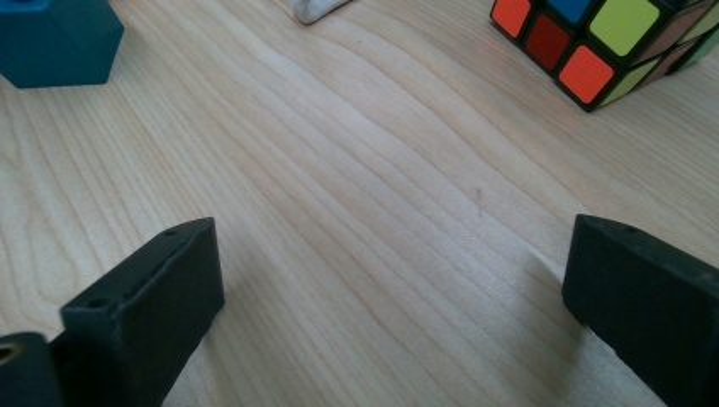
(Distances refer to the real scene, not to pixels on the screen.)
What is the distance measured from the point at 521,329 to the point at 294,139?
0.281 feet

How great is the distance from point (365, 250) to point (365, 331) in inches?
0.85

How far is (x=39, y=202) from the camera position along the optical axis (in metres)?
0.110

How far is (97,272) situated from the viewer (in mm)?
100

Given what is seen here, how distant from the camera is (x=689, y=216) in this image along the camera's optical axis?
0.106 meters

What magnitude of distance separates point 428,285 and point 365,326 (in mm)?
20

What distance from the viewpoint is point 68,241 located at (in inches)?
4.10

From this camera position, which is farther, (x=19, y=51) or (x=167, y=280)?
(x=19, y=51)

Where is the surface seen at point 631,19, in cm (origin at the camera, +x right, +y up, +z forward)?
(7.5, 5.0, 10.0)

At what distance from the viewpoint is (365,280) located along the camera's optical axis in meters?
0.098

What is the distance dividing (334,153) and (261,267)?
42mm

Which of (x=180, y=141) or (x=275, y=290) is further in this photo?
(x=180, y=141)

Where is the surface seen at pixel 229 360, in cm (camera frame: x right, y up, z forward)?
(-3.1, -3.8, 8.9)

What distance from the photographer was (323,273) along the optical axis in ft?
0.325

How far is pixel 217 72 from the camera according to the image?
0.442ft

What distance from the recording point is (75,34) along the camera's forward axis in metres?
0.118

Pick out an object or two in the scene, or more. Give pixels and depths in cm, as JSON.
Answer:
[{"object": "colour puzzle cube", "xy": [604, 41], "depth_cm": 10.8}, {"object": "teal block", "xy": [55, 41], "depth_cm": 11.5}]

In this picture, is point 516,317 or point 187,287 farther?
point 516,317
